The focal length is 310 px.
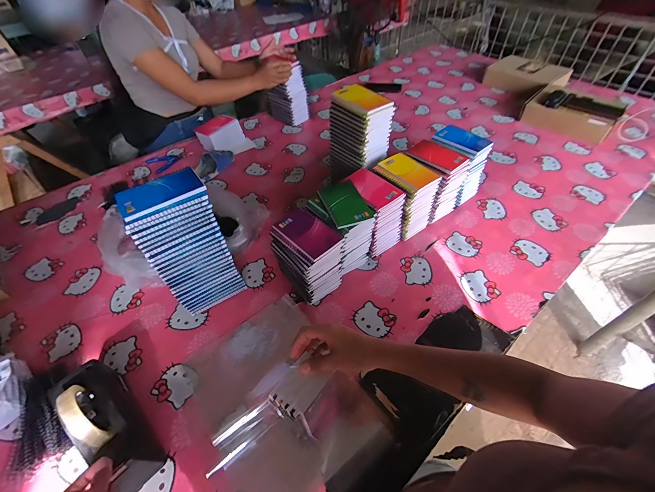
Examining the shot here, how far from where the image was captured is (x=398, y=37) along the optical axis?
2.22 m

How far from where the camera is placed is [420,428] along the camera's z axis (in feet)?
1.72

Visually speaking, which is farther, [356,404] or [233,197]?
[233,197]

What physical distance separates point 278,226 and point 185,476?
0.45m

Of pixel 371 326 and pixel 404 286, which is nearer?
pixel 371 326

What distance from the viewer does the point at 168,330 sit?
2.171 feet

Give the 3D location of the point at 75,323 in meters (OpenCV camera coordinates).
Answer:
(-0.568, 0.175, 0.690)

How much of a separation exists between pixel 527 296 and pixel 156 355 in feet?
2.65

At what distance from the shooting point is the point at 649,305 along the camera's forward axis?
121.4cm

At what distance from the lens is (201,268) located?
2.016 feet

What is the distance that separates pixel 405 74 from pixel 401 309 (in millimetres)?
1382

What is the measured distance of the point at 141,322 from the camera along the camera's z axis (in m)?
0.68

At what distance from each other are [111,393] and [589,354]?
2.03 meters

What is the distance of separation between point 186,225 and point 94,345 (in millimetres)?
364

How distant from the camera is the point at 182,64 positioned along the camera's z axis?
3.619ft

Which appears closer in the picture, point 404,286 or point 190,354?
point 190,354

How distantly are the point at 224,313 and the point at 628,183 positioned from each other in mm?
1275

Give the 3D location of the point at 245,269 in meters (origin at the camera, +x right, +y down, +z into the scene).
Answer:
(-0.205, 0.058, 0.762)

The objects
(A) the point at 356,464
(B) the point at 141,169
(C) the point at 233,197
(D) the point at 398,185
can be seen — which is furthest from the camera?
(B) the point at 141,169

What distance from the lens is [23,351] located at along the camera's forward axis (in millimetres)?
647

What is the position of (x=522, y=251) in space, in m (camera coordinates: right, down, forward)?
(0.493, 0.015, 0.771)

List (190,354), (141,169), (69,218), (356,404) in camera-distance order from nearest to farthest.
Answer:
(356,404) < (190,354) < (69,218) < (141,169)

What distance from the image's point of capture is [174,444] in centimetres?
51.8
